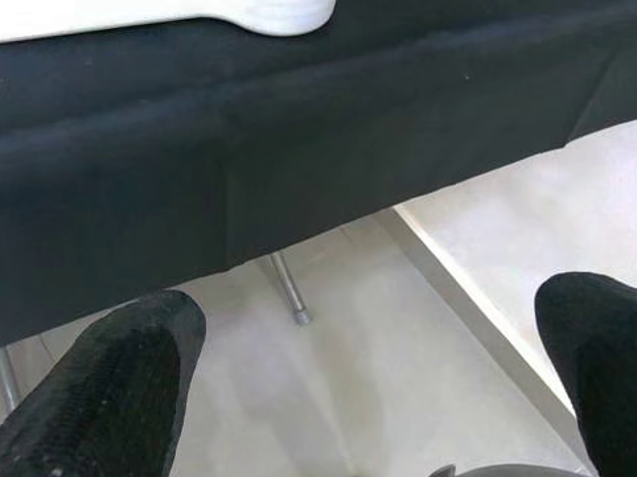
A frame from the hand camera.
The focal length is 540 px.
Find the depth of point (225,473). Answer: 32.3 in
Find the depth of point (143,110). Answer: 8.9 in
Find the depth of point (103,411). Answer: 2.6 in
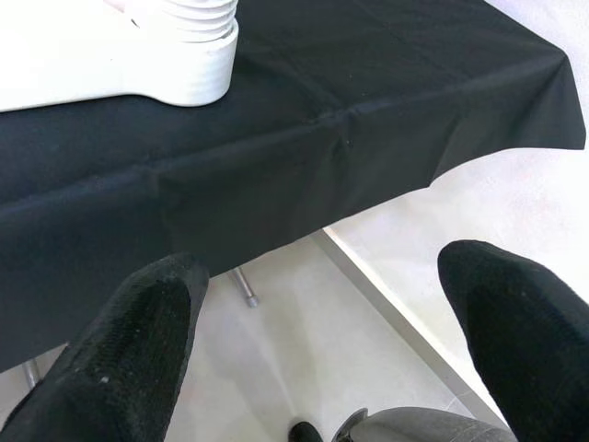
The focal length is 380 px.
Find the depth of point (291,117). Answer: 10.0 in
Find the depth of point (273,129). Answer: 9.6 in
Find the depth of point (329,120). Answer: 10.5 in
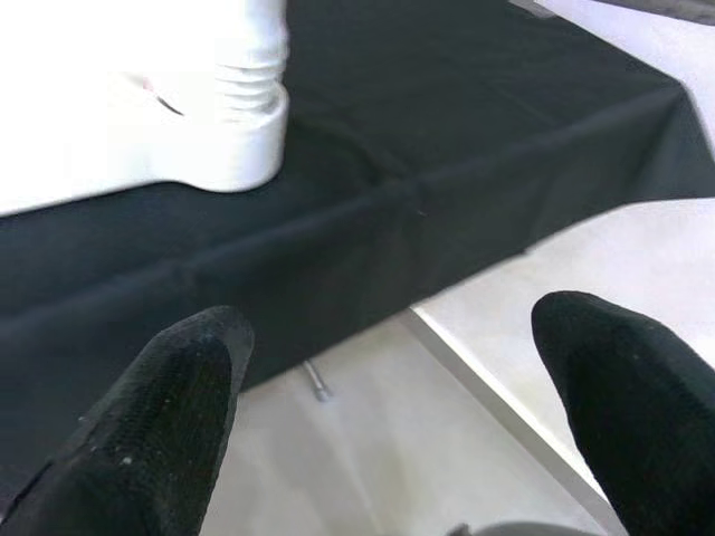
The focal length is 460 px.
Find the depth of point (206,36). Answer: 7.2 in
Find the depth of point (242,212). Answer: 9.2 in
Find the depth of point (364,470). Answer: 33.6 in
